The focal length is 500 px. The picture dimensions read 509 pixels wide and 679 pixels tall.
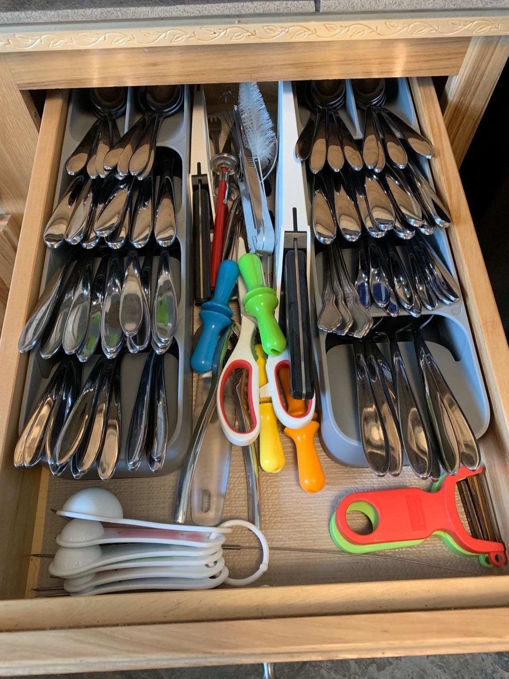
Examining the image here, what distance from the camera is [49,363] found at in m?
0.50

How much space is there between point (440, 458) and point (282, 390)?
16cm

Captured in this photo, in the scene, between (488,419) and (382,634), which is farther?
(488,419)

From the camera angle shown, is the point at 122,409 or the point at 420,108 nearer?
the point at 122,409

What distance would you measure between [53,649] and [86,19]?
497 mm

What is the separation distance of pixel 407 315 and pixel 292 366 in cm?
17

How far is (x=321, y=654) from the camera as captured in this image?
13.7 inches

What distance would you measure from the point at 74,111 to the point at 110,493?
1.50ft

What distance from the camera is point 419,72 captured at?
541mm

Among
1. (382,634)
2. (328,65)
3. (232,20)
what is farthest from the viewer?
(328,65)

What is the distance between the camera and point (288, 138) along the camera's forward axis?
1.90ft

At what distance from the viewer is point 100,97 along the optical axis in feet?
2.04

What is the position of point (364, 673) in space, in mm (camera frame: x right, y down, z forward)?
(140, 426, 636)

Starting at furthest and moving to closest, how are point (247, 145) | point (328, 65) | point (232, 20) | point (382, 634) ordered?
point (247, 145)
point (328, 65)
point (232, 20)
point (382, 634)

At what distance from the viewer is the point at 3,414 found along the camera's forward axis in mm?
434

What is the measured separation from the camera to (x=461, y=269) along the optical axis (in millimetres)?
504

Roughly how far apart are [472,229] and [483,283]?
62 millimetres

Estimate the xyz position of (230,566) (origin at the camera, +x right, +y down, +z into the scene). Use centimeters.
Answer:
(-2, 21, 47)

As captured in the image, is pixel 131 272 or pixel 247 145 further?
pixel 247 145

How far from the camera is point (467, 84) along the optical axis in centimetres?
56

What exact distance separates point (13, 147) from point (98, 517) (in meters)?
0.45

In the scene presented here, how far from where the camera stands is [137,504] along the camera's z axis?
0.49 m

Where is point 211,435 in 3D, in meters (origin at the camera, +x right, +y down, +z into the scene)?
(-0.04, 0.10, 0.51)
